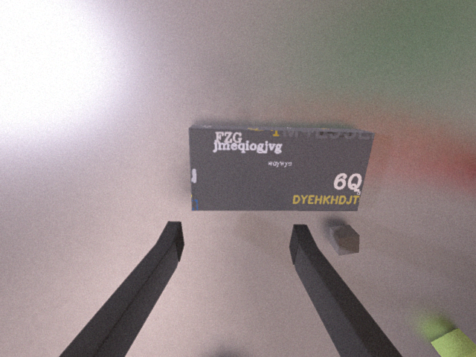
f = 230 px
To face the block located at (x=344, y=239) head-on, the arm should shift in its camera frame down.
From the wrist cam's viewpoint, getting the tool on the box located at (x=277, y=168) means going up.
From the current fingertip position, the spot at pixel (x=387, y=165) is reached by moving 12.7 cm right, 2.4 cm up and 5.9 cm forward.
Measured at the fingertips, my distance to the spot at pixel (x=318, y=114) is 11.1 cm.
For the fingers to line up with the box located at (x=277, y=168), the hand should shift 2.9 cm right.
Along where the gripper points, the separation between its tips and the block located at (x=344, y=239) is 2.7 cm.
